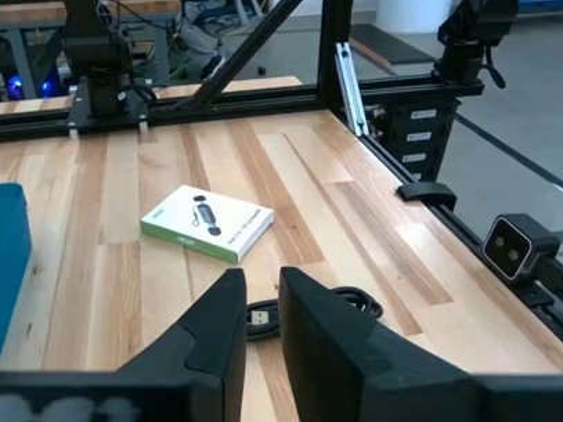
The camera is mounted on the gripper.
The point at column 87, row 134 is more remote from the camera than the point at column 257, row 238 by 0.208 meters.
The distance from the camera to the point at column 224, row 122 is 0.729 meters.
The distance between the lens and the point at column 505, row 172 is 2.627 meters.
